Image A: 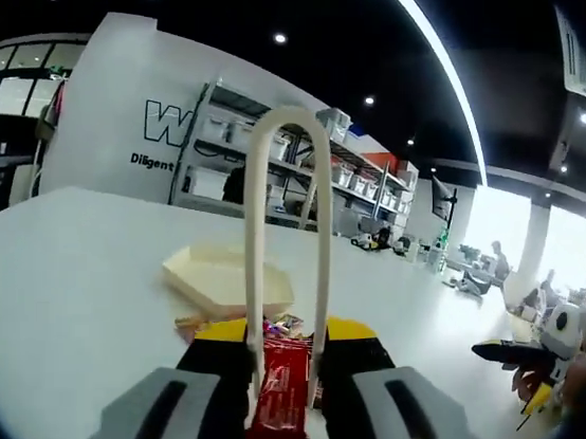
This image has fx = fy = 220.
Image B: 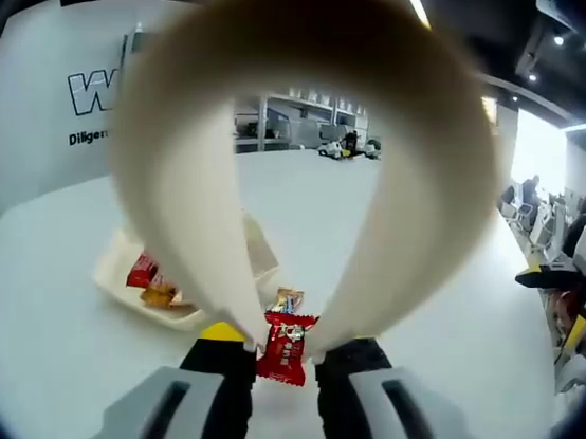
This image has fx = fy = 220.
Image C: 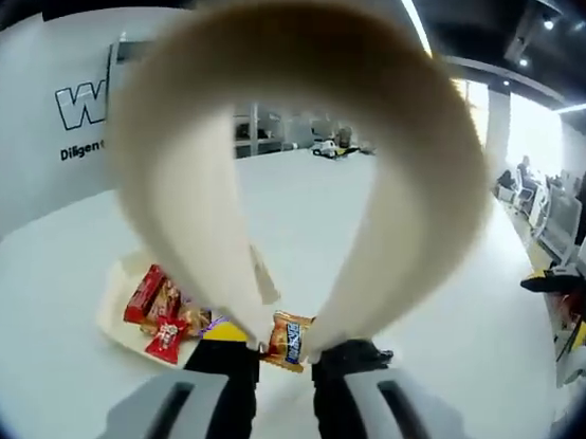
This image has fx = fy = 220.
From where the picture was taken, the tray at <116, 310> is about seventeen centimetres away.
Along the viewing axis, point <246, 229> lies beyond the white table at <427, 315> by eighteen centimetres.
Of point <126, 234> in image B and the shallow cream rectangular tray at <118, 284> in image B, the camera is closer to the shallow cream rectangular tray at <118, 284> in image B.
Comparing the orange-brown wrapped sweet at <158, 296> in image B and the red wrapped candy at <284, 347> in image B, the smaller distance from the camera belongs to the red wrapped candy.
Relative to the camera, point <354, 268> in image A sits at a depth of seventy-two centimetres.
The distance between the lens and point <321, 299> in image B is twenty-two centimetres.
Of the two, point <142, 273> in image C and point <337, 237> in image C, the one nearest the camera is point <142, 273> in image C.
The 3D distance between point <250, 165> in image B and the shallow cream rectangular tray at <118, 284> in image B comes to sixty-four centimetres.
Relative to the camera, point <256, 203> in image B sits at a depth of forty-four centimetres.
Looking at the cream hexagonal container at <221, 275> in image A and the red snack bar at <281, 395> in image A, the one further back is the cream hexagonal container.
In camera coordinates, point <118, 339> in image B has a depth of thirteen centimetres.
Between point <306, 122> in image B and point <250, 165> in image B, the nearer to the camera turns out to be point <250, 165> in image B.
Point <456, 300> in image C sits twenty-three centimetres from the camera.
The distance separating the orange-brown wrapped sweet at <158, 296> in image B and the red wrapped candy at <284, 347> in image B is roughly thirteen centimetres.
